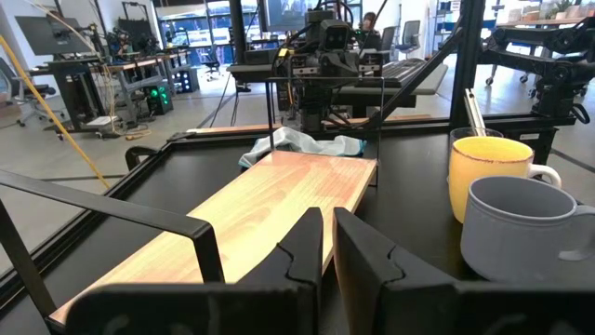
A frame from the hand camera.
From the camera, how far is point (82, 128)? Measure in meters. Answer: Around 3.727 m
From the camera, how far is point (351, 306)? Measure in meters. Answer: Around 0.081 m
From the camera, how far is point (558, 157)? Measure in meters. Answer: Around 2.410 m
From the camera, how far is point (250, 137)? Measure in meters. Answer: Around 0.770 m
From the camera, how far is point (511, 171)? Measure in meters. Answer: Around 0.337 m
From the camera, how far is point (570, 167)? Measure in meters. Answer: Around 2.268 m
